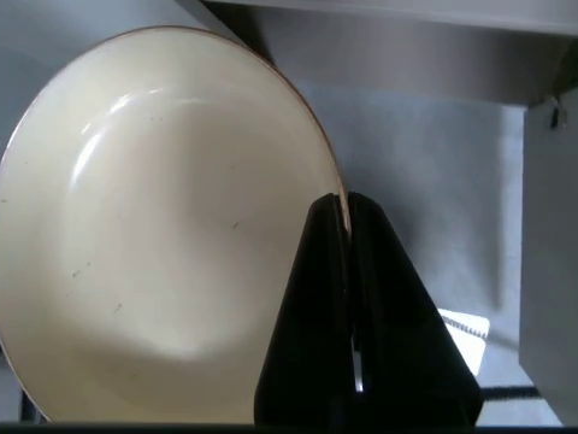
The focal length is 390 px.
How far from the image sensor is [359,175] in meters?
0.75

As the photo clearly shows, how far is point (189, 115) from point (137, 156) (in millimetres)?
31

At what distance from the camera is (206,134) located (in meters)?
0.17

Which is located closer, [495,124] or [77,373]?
[77,373]

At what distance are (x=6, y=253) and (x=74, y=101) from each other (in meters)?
0.07

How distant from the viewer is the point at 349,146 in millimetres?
739

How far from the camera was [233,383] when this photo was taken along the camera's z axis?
0.521ft

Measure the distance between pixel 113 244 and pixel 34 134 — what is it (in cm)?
5.6

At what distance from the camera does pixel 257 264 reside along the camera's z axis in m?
0.16

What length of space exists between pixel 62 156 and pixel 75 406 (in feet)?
0.34

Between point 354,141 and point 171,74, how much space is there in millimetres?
602

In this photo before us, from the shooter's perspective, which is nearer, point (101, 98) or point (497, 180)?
point (101, 98)

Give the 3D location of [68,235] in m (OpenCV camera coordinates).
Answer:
(-0.099, 0.008, 0.182)

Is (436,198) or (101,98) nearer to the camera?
(101,98)

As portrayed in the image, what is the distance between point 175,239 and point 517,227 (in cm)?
68.8

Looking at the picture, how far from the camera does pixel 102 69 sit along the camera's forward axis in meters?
0.17

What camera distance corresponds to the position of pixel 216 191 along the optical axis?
16.9 centimetres

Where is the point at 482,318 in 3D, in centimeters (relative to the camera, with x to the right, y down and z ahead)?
(37.6, 19.8, 73.6)

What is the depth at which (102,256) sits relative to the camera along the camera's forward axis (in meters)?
0.18

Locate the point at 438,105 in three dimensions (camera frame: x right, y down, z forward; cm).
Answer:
(26.8, -19.8, 68.1)

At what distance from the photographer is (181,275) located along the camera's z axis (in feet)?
0.57
